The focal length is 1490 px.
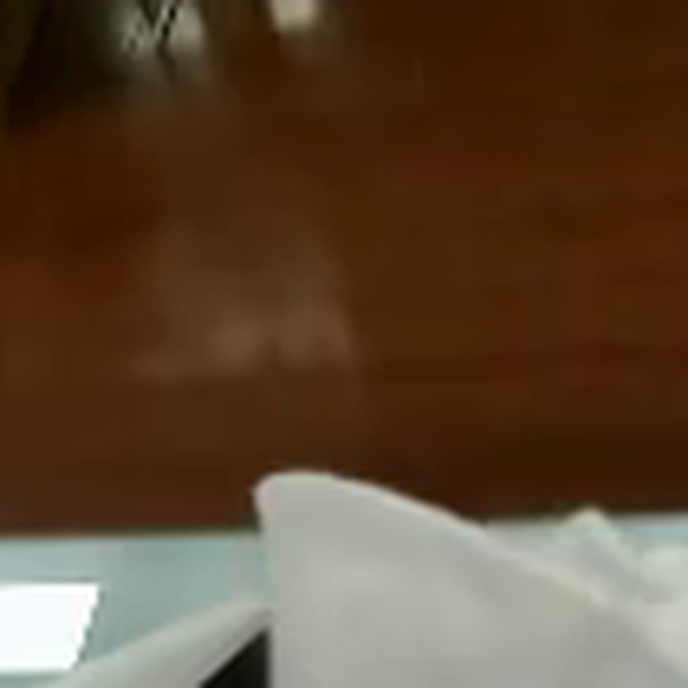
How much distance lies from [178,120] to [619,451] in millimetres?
920

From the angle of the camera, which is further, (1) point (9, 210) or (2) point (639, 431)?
(1) point (9, 210)

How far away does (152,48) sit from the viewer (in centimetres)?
229.3

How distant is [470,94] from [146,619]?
1386mm

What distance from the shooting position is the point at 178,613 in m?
0.72

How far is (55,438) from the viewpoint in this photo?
5.709 feet

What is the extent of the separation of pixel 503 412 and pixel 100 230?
68.9cm

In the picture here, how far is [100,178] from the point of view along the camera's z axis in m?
2.10

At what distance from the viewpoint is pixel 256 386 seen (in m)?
1.72

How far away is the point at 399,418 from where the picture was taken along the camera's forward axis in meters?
1.63

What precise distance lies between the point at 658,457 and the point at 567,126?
22.01 inches

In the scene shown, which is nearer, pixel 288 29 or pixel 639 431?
pixel 639 431

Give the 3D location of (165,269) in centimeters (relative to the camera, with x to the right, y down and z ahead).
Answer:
(-23.1, -9.6, 191.8)

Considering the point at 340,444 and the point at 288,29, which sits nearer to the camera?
the point at 340,444

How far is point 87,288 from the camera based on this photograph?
1.93 metres

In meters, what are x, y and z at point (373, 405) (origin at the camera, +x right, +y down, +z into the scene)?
(0.032, 0.069, 1.651)

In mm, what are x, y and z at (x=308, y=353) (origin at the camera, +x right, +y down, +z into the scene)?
(-42, 12, 1737)

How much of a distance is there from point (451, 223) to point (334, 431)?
0.34 meters

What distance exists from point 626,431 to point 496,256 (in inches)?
12.79

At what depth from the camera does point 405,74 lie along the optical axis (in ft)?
6.81

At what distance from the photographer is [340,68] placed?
2130mm
